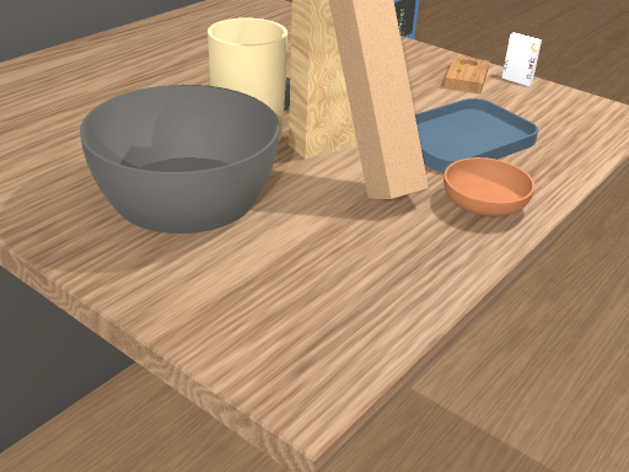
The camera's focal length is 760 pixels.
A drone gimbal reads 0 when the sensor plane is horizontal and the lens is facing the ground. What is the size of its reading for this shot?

Around 55°

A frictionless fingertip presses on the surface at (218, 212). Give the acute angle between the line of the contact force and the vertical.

Around 69°

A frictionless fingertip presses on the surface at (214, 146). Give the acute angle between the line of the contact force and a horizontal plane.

Around 25°

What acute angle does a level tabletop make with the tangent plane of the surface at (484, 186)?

Around 1°

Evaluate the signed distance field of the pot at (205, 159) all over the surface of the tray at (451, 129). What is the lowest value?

Around 16.3 cm

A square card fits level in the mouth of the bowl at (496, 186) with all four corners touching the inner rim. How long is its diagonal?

Around 8.4 cm

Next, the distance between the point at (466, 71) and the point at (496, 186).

Around 28.0 cm

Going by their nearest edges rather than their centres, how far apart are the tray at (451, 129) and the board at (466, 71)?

Around 5.1 cm

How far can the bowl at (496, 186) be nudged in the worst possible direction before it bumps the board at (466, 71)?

Around 22.8 cm

